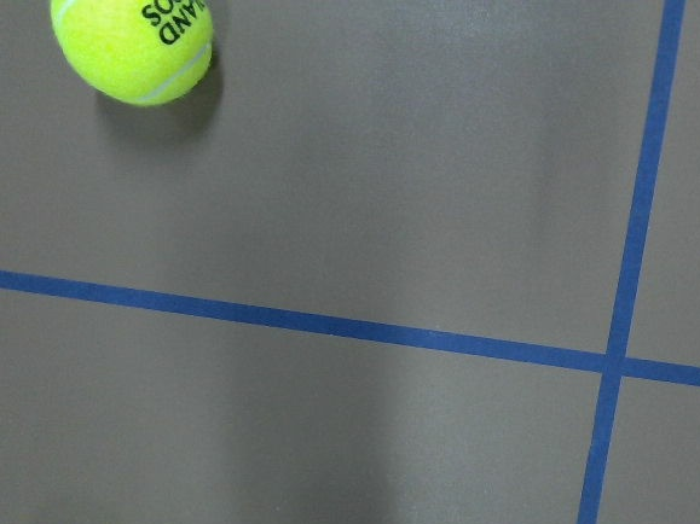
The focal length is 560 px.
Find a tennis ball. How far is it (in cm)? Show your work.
Location: (143, 51)
Edge pixels: (64, 53), (210, 53)
Span in pixels = 210 − 64 = 146 px
Physical span ≈ 6.4 cm
Distance = focal length × physical span ÷ span in pixels = 560 × 6.4 ÷ 146 = 24.5 cm
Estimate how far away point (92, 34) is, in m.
0.241
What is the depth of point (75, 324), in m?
0.314
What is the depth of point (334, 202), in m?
0.303
